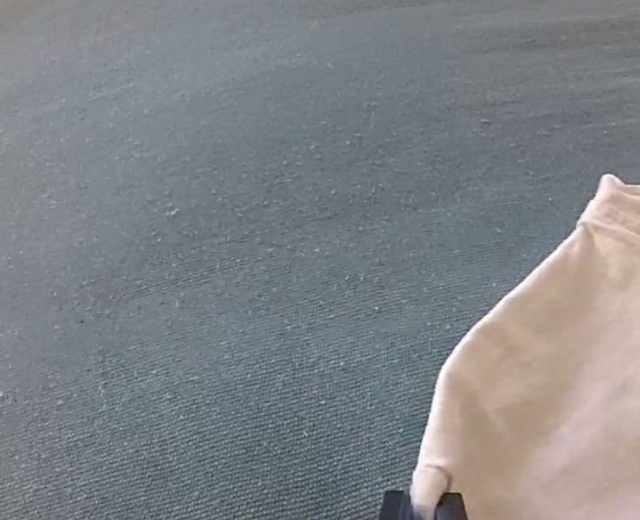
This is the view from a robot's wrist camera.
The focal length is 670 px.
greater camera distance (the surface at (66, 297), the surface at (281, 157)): surface at (281, 157)
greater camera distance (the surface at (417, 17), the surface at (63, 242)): surface at (417, 17)
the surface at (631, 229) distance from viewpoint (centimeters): 22.4
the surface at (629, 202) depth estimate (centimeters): 22.8
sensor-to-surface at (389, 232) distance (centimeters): 24.0
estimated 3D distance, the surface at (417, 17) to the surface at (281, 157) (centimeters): 13.7
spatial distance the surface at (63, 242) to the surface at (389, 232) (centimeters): 12.8
